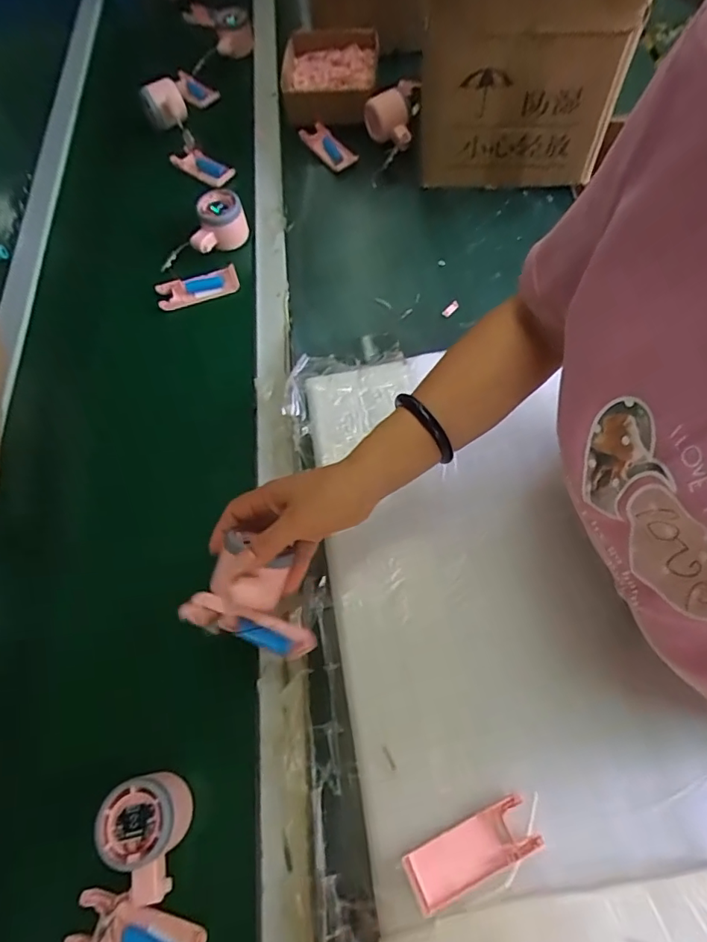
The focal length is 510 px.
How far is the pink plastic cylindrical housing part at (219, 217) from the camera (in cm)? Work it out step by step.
Opposite edges: (224, 188), (224, 252)
True size ~ 8.3 cm
Size in pixels = 252 - 188 = 64 px
Depth = focal length * true size / size in pixels = 510 * 8.3 / 64 = 66.1 cm
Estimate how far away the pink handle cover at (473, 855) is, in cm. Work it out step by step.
Opposite edges: (413, 893), (531, 822)
True size ~ 10.6 cm
Size in pixels = sqrt((531 - 413)**2 + (893 - 822)**2) = 138 px
Depth = focal length * true size / size in pixels = 510 * 10.6 / 138 = 39.2 cm
